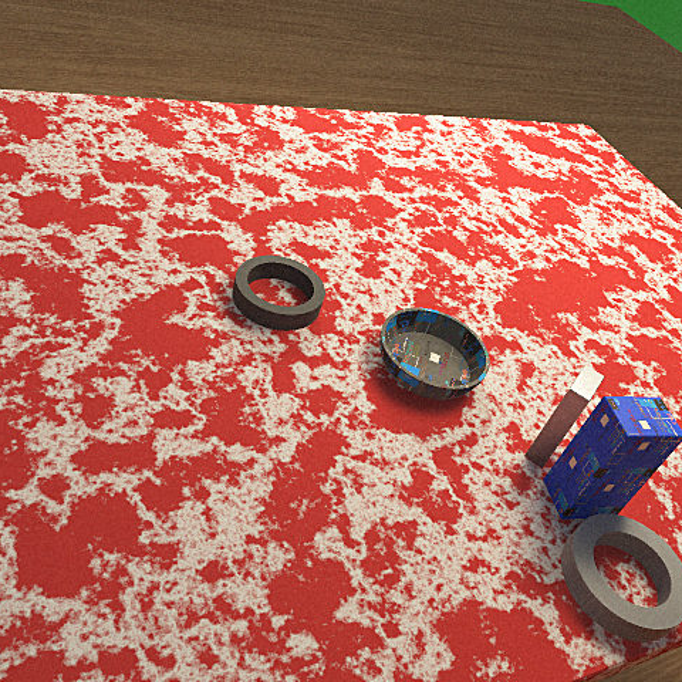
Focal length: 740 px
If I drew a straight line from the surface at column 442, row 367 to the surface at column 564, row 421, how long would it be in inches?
6.4
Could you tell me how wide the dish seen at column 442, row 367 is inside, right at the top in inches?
4.6
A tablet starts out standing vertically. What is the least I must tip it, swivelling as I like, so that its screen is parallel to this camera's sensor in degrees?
41
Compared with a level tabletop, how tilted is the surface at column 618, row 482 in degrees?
90
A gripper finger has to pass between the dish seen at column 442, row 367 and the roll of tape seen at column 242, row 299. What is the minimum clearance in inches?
2.8
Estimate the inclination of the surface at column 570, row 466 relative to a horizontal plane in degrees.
90
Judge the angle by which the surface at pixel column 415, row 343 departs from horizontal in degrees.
0
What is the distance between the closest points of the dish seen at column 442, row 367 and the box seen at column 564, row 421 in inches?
3.1
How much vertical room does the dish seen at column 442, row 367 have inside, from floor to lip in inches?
1.1
